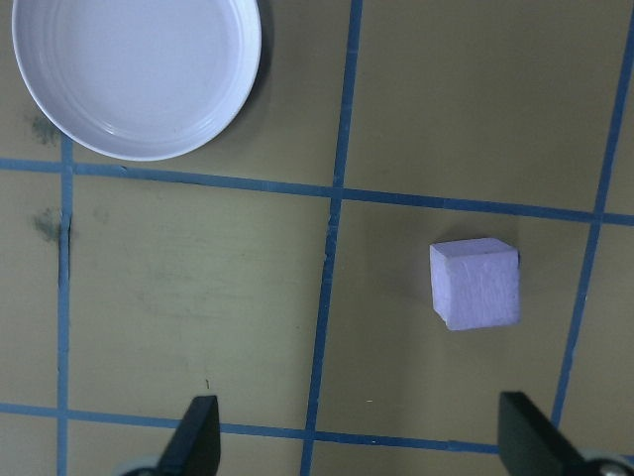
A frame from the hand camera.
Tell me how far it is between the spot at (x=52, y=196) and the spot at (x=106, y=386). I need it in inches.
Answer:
7.3 inches.
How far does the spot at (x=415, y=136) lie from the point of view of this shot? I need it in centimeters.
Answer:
40.6 centimeters.
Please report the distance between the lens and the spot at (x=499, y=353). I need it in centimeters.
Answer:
44.0 centimeters.
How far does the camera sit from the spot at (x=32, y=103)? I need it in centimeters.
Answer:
39.7 centimeters.
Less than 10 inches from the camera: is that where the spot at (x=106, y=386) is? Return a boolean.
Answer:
False
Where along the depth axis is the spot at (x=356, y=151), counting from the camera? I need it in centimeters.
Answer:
40.8 centimeters.
